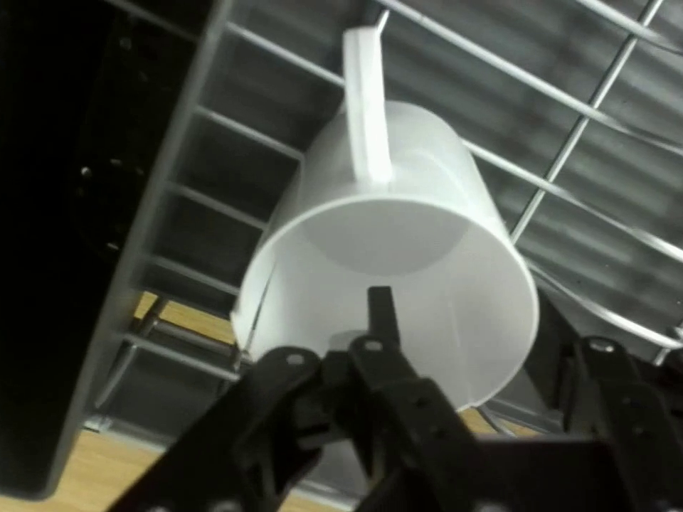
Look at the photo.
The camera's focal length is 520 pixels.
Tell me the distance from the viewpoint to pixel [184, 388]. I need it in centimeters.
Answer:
18.5 centimeters
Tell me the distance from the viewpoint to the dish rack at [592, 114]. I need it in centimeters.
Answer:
18.5 centimeters
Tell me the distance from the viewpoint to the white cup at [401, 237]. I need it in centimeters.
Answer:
18.6 centimeters
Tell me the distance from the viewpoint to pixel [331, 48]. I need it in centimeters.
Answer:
18.7 centimeters
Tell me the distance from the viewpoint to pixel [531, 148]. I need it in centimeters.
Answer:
20.8 centimeters
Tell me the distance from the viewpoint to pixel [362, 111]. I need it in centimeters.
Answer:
12.0 centimeters
